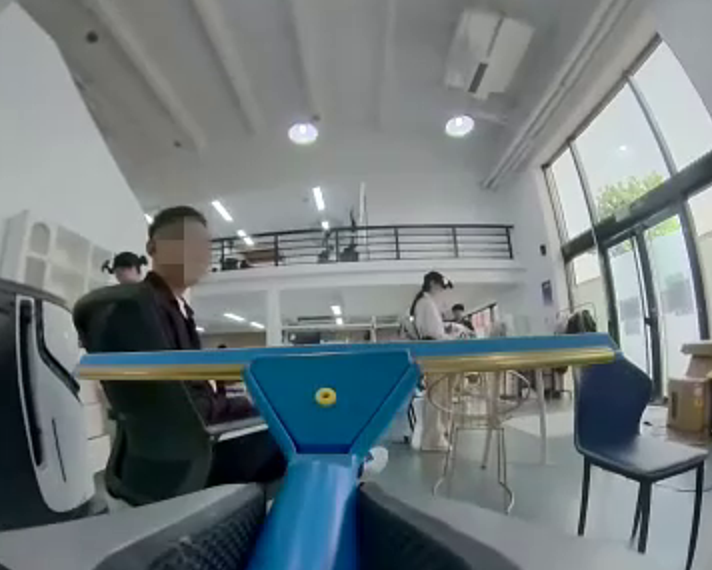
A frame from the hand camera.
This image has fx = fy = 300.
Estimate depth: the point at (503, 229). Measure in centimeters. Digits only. 679.2
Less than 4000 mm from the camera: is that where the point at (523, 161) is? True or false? False.
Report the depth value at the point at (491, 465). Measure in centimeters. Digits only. 211.0
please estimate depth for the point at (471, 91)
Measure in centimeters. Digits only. 490.5
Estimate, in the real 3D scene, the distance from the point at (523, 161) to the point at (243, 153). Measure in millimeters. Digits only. 5820
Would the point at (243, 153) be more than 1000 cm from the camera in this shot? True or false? False.
